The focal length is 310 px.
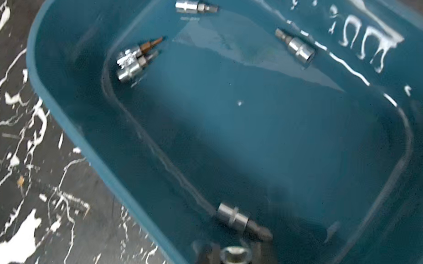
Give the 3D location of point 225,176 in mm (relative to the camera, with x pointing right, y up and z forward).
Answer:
(10, -27, 216)

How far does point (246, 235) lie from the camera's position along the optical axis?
204mm

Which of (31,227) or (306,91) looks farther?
(31,227)

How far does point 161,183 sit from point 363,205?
0.128 m

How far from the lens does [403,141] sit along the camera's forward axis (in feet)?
0.630

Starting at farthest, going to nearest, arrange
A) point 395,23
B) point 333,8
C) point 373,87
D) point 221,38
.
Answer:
point 221,38
point 373,87
point 333,8
point 395,23

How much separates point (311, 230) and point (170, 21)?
7.01 inches

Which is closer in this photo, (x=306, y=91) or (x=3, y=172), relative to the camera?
(x=306, y=91)

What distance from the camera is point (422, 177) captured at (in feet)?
0.573

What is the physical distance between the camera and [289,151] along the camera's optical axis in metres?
0.209

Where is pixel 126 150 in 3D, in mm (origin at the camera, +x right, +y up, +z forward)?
(-54, -9, 205)

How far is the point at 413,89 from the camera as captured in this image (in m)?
0.174

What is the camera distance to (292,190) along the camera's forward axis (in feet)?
0.671

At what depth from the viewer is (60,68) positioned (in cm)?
21.0

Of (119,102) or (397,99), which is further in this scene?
(119,102)

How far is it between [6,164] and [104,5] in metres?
0.141

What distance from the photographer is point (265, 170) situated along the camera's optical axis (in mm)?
211

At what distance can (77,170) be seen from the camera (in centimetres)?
24.6

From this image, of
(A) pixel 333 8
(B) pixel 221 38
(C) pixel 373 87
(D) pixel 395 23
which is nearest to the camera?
(D) pixel 395 23

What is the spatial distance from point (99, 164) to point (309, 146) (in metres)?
0.130

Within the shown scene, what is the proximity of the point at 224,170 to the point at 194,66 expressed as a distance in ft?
0.255

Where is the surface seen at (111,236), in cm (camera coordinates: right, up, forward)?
(-6.8, -6.5, 23.1)

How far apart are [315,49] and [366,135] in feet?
0.219
